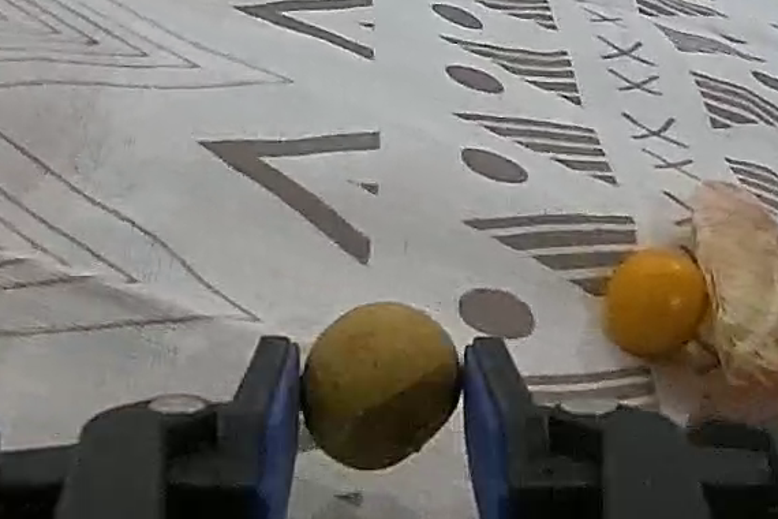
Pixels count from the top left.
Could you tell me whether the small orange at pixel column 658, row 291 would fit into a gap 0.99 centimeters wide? No.
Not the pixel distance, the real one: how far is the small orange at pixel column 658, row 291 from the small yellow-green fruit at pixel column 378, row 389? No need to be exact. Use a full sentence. The distance of the small orange at pixel column 658, row 291 from the small yellow-green fruit at pixel column 378, row 389 is about 10 centimeters.
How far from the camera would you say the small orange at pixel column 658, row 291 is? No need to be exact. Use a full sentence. The photo places the small orange at pixel column 658, row 291 at a depth of 22 centimeters.
